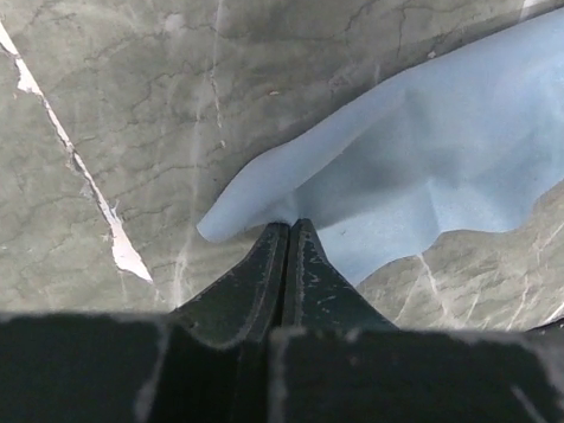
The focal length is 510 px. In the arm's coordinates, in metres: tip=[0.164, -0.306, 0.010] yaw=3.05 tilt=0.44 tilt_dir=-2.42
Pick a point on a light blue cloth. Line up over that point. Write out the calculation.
Light blue cloth: at (453, 151)
Spot straight below the gripper: (290, 220)
Gap right in the image ≈ 0.049 m
Gap up in the image ≈ 0.019 m
Image right, in the arm's axes = (cos(yaw), sin(yaw)) = (cos(3.05), sin(3.05)) = (-0.996, 0.091)
Image up, in the arm's axes = (-sin(yaw), cos(yaw)) = (-0.091, -0.996)
Move = gap right · image right + gap up · image up = 0.049 · (-0.996, 0.091) + 0.019 · (-0.091, -0.996) = (-0.051, -0.014) m
Goal = tip + move = (0.164, -0.306) + (-0.051, -0.014) = (0.113, -0.320) m
Distance to move = √((-0.051)² + (-0.014)²) = 0.053 m
Lined up before moving (within 0.02 m)? 0.053 ≥ 0.02, so no
